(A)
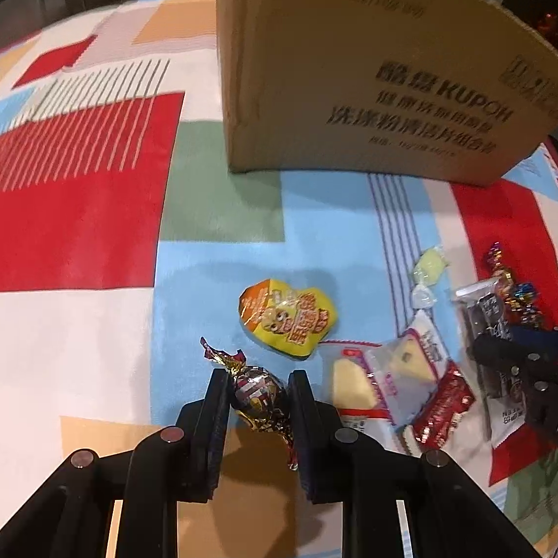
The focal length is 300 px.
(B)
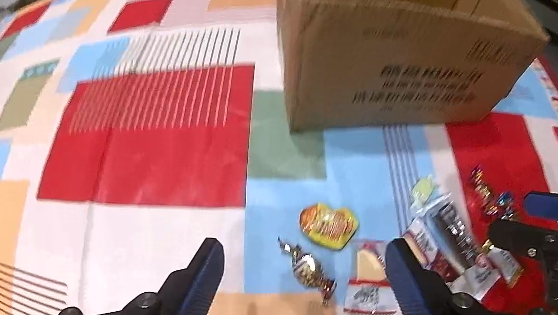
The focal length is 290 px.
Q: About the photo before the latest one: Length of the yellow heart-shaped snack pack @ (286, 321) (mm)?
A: The longest visible dimension of the yellow heart-shaped snack pack @ (286, 321) is 46 mm.
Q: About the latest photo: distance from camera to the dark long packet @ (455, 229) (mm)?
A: Measured from the camera, the dark long packet @ (455, 229) is 234 mm away.
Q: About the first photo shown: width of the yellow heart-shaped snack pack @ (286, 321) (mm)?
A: The breadth of the yellow heart-shaped snack pack @ (286, 321) is about 31 mm.
